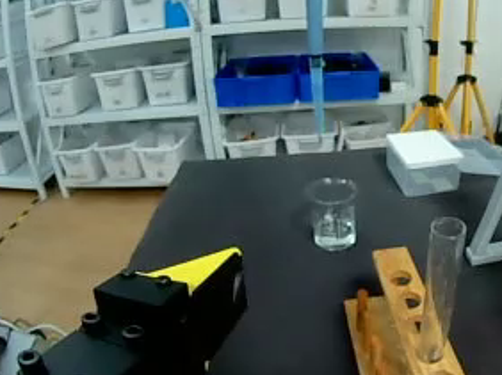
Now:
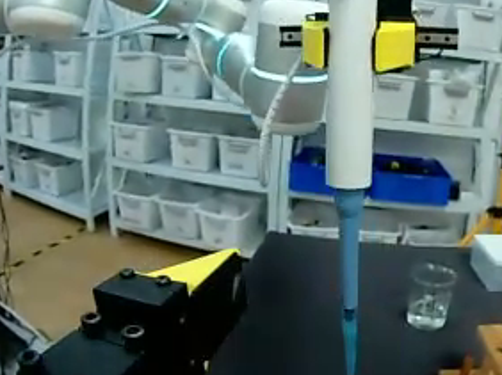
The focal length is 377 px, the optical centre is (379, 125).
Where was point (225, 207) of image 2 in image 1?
[161, 138]
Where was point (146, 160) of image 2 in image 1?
[78, 112]
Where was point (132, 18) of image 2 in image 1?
out of view
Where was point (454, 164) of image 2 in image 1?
[382, 55]
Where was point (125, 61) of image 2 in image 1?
[38, 17]
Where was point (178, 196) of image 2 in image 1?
[115, 139]
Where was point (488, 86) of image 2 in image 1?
out of view
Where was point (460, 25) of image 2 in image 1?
out of view
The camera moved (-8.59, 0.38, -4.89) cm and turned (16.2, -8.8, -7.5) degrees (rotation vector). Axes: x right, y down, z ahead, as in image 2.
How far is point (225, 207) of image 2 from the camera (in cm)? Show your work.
Match in image 1: (161, 138)
Lens distortion: too large to triangulate
Depth by eye ≈ 205.4 cm
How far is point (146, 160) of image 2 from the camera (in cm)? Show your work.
Match in image 1: (78, 112)
Lens distortion: too large to triangulate
Depth by eye ≈ 198.3 cm
